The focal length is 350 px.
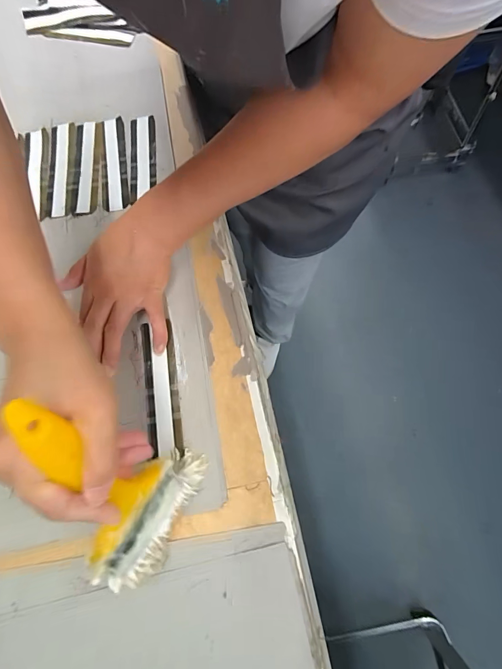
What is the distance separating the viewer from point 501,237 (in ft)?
4.355

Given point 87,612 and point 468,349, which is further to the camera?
point 468,349

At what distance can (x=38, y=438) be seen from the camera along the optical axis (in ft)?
0.581

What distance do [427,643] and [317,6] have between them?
1.157 metres

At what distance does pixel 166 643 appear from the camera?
0.907 feet

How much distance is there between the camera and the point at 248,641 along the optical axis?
10.55 inches

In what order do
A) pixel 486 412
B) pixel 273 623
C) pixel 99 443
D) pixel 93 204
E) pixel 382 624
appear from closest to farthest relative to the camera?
pixel 99 443 < pixel 273 623 < pixel 93 204 < pixel 382 624 < pixel 486 412

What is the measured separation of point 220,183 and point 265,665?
0.381 meters

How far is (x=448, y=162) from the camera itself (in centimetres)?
131.4

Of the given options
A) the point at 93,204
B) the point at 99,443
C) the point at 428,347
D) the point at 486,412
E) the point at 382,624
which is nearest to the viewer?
the point at 99,443

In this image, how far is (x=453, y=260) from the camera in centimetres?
141.4

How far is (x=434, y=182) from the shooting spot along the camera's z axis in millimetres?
1412

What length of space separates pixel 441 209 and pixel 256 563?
1.521 metres

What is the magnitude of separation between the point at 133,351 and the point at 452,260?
4.743 feet

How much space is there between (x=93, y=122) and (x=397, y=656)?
4.010 ft

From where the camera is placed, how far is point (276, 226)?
566 millimetres

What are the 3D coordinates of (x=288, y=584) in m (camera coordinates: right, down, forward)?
(0.029, 0.197, 0.277)

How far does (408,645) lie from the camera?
823 millimetres

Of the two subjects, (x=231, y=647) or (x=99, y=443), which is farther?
(x=231, y=647)

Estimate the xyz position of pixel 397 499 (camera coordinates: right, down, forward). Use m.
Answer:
(0.565, 0.635, 1.352)

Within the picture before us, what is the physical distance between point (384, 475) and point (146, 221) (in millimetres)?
1441

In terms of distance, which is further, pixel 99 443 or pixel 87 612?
pixel 87 612

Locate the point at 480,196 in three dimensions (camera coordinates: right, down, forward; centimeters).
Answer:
(88.9, -53.6, 136.4)
